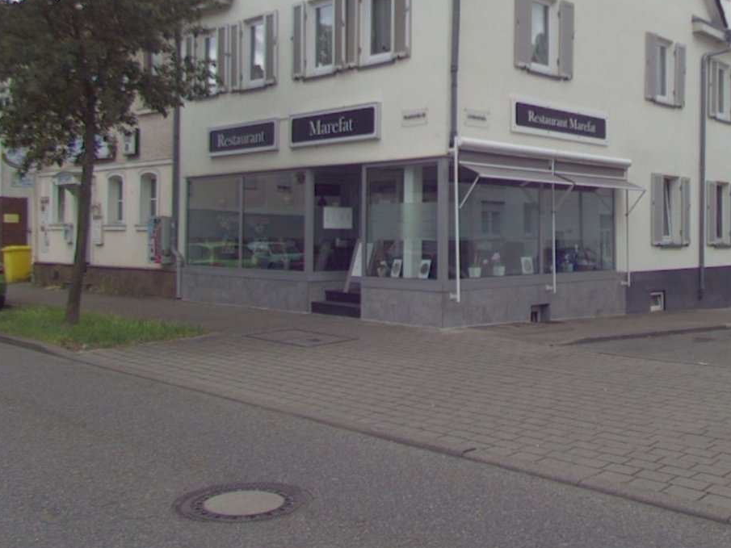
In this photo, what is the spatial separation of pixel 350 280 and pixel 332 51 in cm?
400

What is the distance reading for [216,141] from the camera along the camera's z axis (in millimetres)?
17231

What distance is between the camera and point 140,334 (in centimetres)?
1256

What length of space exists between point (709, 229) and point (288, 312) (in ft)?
32.8

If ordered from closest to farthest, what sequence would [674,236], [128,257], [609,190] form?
[609,190], [674,236], [128,257]

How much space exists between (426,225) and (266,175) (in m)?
4.16

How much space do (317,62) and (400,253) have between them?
3822 millimetres

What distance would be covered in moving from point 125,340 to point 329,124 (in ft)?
16.2

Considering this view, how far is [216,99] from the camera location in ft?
56.7

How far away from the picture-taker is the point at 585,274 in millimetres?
14672

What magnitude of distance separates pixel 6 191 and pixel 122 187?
27.2ft

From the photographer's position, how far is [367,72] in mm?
13628

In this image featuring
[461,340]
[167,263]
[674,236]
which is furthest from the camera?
[167,263]

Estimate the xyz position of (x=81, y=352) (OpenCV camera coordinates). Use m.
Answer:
(-3.73, 1.00, 11.58)

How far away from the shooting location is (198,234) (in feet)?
59.9

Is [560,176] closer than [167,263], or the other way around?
[560,176]

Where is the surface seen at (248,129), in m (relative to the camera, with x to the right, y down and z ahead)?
(-2.28, -2.80, 16.36)

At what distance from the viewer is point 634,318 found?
1525 centimetres

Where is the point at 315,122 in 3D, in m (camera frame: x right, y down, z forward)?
(-0.87, -2.65, 14.60)

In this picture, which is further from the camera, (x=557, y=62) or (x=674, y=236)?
(x=674, y=236)

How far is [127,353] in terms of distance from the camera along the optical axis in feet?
36.9

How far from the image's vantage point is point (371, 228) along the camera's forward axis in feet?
44.2

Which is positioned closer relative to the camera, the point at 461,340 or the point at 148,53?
the point at 461,340
